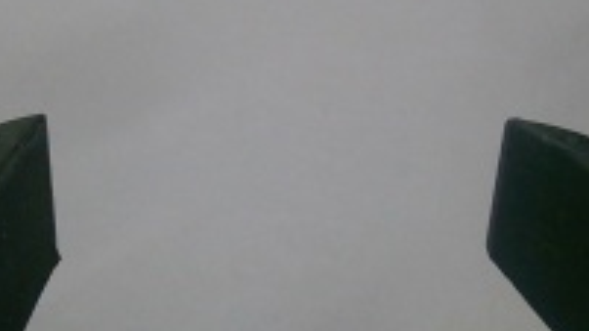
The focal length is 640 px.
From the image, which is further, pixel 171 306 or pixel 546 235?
pixel 171 306

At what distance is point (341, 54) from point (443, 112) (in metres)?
0.052

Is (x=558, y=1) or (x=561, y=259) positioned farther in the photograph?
(x=558, y=1)

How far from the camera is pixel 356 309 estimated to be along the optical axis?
0.733ft

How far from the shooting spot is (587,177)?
9.2 cm

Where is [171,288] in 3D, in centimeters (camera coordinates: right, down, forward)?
(-3.8, 3.8, 19.3)

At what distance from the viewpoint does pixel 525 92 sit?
0.308 meters

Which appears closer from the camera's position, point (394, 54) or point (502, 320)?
point (502, 320)

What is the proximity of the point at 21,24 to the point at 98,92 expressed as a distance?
0.033m

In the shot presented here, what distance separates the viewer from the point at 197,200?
0.208 metres

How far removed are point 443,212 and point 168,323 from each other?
0.395ft

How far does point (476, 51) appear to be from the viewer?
0.986 ft

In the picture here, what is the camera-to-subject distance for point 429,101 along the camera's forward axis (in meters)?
0.275

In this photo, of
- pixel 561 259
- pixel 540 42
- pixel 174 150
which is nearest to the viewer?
pixel 561 259

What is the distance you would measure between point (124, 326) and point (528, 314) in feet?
0.527

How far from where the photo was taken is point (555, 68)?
0.325m

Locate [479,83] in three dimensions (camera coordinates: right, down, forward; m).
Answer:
(0.080, -0.037, 0.293)

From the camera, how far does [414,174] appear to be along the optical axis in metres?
0.257

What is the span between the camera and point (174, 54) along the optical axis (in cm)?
22.2

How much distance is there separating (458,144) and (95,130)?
15.1 centimetres

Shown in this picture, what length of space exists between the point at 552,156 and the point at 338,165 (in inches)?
5.70

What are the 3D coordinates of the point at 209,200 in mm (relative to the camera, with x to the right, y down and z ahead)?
(-29, 12, 210)

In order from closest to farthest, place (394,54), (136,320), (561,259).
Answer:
(561,259)
(136,320)
(394,54)
